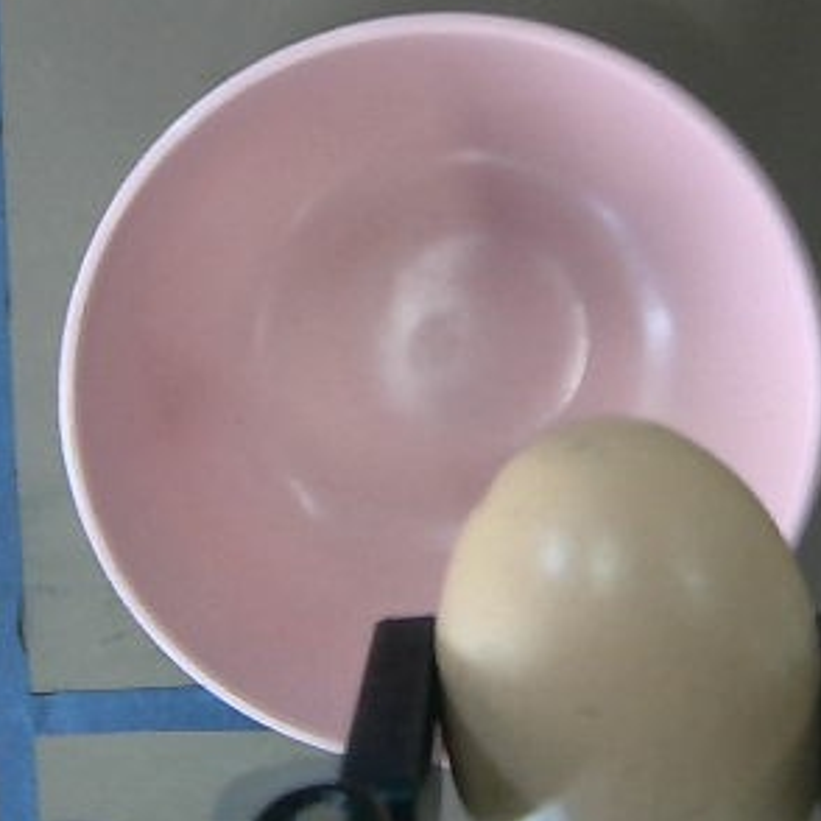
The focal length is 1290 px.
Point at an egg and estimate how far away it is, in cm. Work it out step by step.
Pixel: (621, 626)
Edges: (439, 656), (816, 656)
Apparent size = 816 − 439 = 377 px
Physical size ≈ 4.3 cm
Depth = focal length × physical size / apparent size = 1290 × 4.3 / 377 = 14.7 cm
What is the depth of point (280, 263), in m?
0.259
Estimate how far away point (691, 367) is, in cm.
25.7
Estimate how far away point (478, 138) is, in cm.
25.4
